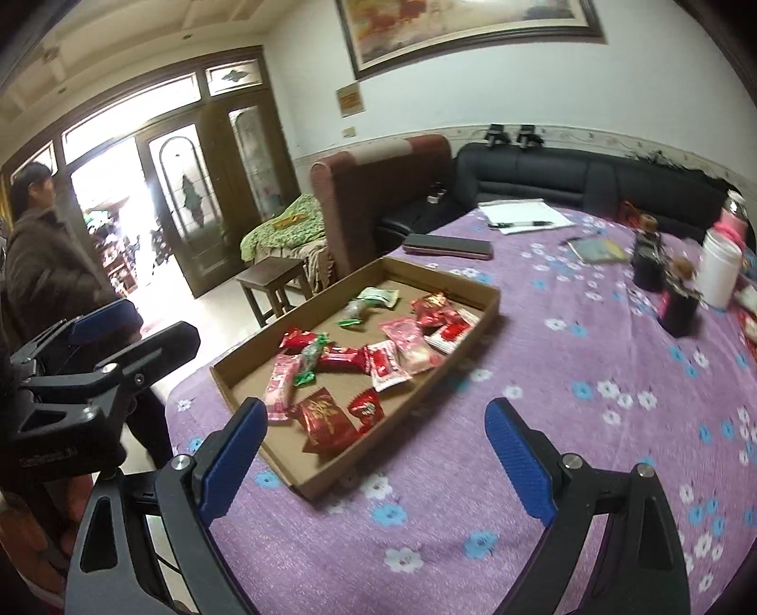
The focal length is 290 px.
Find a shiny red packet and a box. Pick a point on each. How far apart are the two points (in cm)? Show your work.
Shiny red packet: pixel (335, 359), depth ≈ 30.7 cm
Box: pixel (242, 372), depth ≈ 33.5 cm
Gap across the image ≈ 12.6 cm
Depth gap = 33.5 - 30.7 = 2.8 cm
Distance = √(gap across the image² + depth gap²) = √(12.6² + 2.8²) = 12.9 cm
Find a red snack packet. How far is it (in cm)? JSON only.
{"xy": [330, 430], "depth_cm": 23.1}
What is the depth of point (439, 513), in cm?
17.5
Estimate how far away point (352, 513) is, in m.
0.187
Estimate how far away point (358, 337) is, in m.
0.358
